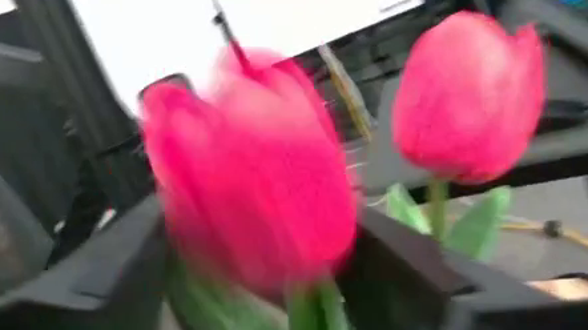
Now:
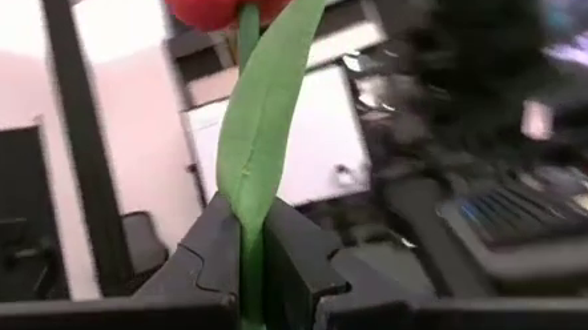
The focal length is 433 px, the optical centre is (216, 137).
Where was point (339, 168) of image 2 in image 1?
out of view
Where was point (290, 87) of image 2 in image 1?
moved
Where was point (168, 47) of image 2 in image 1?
out of view
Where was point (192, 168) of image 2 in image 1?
[217, 19]
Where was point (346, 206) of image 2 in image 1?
[391, 34]
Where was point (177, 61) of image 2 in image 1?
out of view
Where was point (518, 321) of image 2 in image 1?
on the gripper
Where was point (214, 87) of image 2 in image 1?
out of view
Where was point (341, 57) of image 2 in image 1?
out of view
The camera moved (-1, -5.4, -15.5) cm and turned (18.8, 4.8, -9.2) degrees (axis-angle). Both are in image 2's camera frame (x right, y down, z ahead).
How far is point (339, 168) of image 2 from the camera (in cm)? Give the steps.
Same point in image 1: out of view, so can't triangulate
Estimated depth ~ 315.9 cm
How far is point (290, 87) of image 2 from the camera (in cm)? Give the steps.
Same point in image 1: it moved, so can't triangulate
Estimated depth ~ 8.8 cm
